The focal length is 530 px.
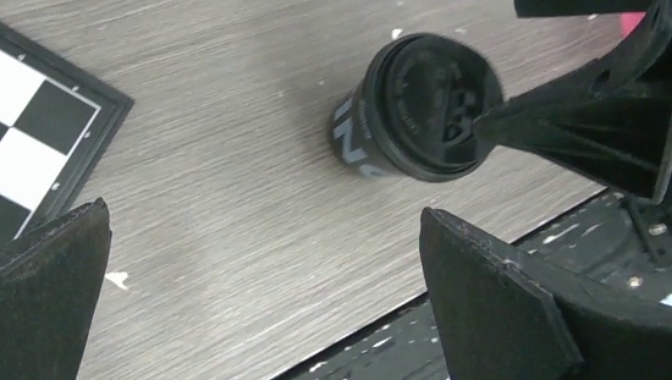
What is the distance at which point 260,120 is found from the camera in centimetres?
36.8

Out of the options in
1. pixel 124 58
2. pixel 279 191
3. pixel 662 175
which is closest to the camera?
pixel 662 175

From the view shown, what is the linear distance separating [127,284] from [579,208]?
383mm

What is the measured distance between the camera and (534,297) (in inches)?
3.58

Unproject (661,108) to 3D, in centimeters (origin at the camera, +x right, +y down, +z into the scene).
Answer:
(11.4, -2.9, 19.8)

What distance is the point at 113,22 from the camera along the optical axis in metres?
0.330

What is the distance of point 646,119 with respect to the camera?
20.6cm

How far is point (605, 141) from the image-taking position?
22.3cm

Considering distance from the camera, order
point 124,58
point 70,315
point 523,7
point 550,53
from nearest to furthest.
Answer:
point 70,315 < point 523,7 < point 124,58 < point 550,53

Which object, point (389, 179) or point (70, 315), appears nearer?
point (70, 315)

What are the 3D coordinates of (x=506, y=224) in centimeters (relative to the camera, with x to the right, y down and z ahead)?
(13.6, 2.7, 45.0)

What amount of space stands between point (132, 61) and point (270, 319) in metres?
0.195

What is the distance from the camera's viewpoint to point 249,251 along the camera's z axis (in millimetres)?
354

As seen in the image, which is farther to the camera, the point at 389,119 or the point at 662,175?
the point at 389,119

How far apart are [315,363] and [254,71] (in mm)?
206

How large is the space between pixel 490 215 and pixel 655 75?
0.272 metres

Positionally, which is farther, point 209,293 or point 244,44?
point 244,44

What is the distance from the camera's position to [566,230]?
0.477m

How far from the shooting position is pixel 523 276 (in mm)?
98

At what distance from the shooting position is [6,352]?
87mm

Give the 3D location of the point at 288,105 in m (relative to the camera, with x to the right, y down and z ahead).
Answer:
(-0.035, -0.061, 0.378)

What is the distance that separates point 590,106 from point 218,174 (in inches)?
8.89

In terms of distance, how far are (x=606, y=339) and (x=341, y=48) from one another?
356 mm
